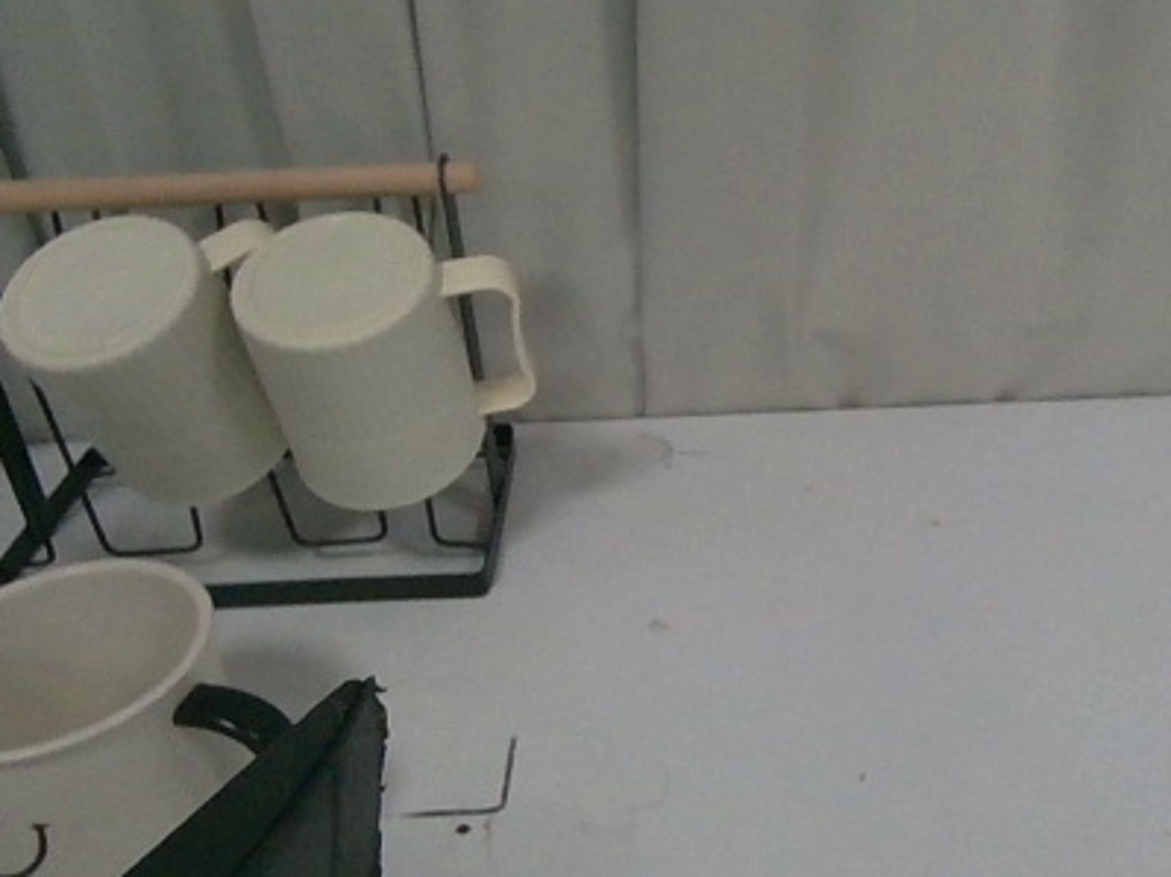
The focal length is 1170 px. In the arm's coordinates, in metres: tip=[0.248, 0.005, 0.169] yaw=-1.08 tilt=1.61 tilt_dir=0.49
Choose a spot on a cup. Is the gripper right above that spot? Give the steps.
Cup: at (48, 705)
Going straight down, the gripper lands: below the image
Gap right in the image ≈ -0.247 m
Gap up in the image ≈ 0.234 m
Image right, in the arm's axes = (cos(yaw), sin(yaw)) = (cos(-1.08), sin(-1.08)) = (0.471, -0.882)
Image up, in the arm's axes = (-sin(yaw), cos(yaw)) = (0.882, 0.471)
Move = gap right * image right + gap up * image up = -0.247 * (0.471, -0.882) + 0.234 * (0.882, 0.471) = (0.090, 0.328) m
New position = tip + move = (0.248, 0.005) + (0.090, 0.328) = (0.338, 0.333) m
Distance to move = sqrt(0.090^2 + 0.328^2) = 0.340 m
Lined up (within 0.02 m)? 0.340 >= 0.02, so no
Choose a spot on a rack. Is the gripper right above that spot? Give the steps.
Rack: at (418, 189)
Going straight down, the gripper lands: below the image
Gap right in the image ≈ -0.133 m
Gap up in the image ≈ 0.392 m
Image right, in the arm's axes = (cos(yaw), sin(yaw)) = (cos(-1.08), sin(-1.08)) = (0.471, -0.882)
Image up, in the arm's axes = (-sin(yaw), cos(yaw)) = (0.882, 0.471)
Move = gap right * image right + gap up * image up = -0.133 * (0.471, -0.882) + 0.392 * (0.882, 0.471) = (0.283, 0.302) m
New position = tip + move = (0.248, 0.005) + (0.283, 0.302) = (0.531, 0.307) m
Distance to move = sqrt(0.283^2 + 0.302^2) = 0.414 m
Lined up (within 0.02 m)? 0.414 >= 0.02, so no
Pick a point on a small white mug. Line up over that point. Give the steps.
Small white mug: at (112, 315)
Going straight down, the gripper lands: below the image
Gap right in the image ≈ -0.228 m
Gap up in the image ≈ 0.311 m
Image right, in the arm's axes = (cos(yaw), sin(yaw)) = (cos(-1.08), sin(-1.08)) = (0.471, -0.882)
Image up, in the arm's axes = (-sin(yaw), cos(yaw)) = (0.882, 0.471)
Move = gap right * image right + gap up * image up = -0.228 * (0.471, -0.882) + 0.311 * (0.882, 0.471) = (0.167, 0.348) m
New position = tip + move = (0.248, 0.005) + (0.167, 0.348) = (0.415, 0.353) m
Distance to move = sqrt(0.167^2 + 0.348^2) = 0.386 m
Lined up before moving (within 0.02 m)? 0.386 >= 0.02, so no
